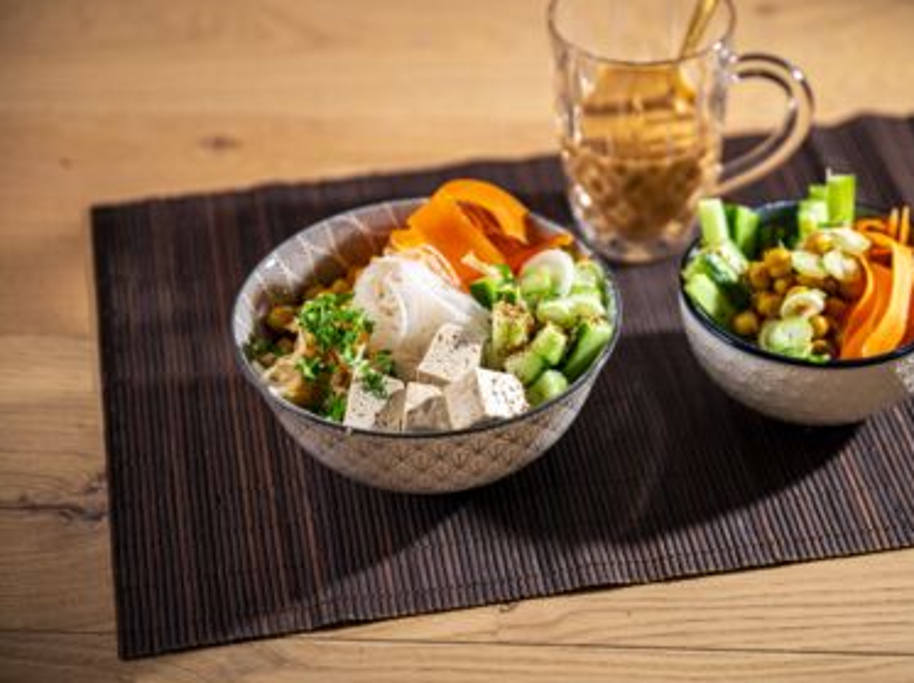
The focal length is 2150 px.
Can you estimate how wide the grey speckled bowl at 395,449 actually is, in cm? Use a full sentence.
The physical width of the grey speckled bowl at 395,449 comes out to 13.1 cm.
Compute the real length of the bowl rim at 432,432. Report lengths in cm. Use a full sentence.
Along its longest axis, the bowl rim at 432,432 measures 16.2 cm.
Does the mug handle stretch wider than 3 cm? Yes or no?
yes
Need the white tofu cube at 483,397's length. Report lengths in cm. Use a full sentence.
The actual length of the white tofu cube at 483,397 is close to 3.0 cm.
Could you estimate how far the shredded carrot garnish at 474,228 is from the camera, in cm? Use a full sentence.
From where the picture was taken, the shredded carrot garnish at 474,228 is about 92.9 cm away.
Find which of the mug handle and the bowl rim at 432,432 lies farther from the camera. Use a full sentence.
Depth comparison of the mug handle and the bowl rim at 432,432: the farther is the mug handle.
